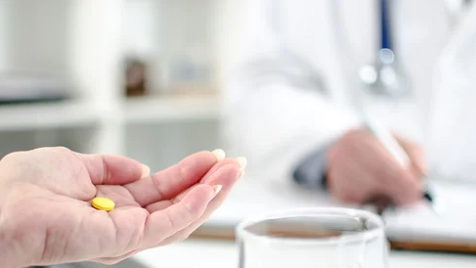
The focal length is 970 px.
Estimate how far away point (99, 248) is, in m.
0.518
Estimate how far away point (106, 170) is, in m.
0.591
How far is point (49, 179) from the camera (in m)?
0.546
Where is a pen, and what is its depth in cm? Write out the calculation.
Pixel: (398, 154)
Edges: (371, 121), (436, 211)
Span in the image = √((436 − 371)² + (211 − 121)²) = 111 px
True span ≈ 10.9 cm
Distance = focal length × true span ÷ span in the image = 970 × 10.9 ÷ 111 = 95.3 cm
